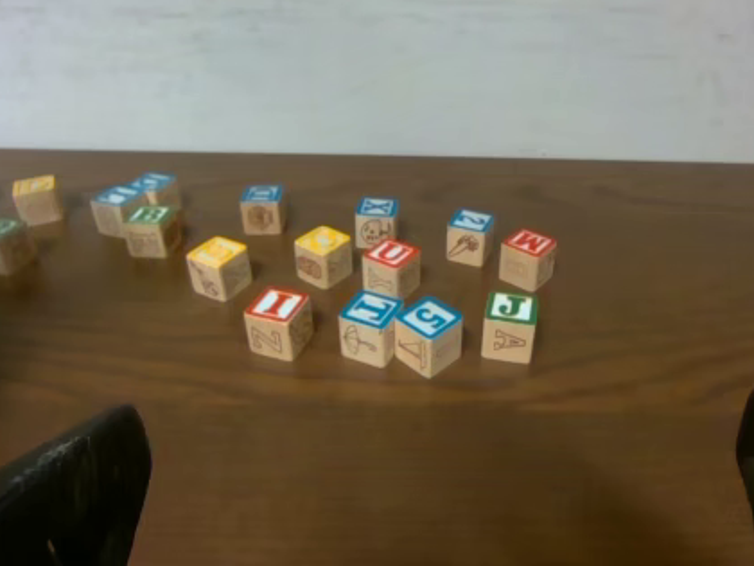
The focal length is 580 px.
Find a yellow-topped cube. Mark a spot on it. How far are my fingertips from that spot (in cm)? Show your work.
Where the fingertips would meet: pixel (429, 454), depth: about 9.5 cm
Yellow-topped cube: pixel (322, 250), depth: about 40.0 cm
Forward = object depth - fingertip depth = 40.0 - 9.5 = 30.5 cm
Right of the fingertips: about -7.4 cm
Down from the fingertips: about -2.8 cm
Distance = sqrt(forward^2 + right^2 + down^2) = sqrt(30.5^2 + (-7.4)^2 + (-2.8)^2) = 31.5 cm
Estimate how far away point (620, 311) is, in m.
0.394
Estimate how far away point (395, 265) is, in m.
0.385
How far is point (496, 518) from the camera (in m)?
0.263
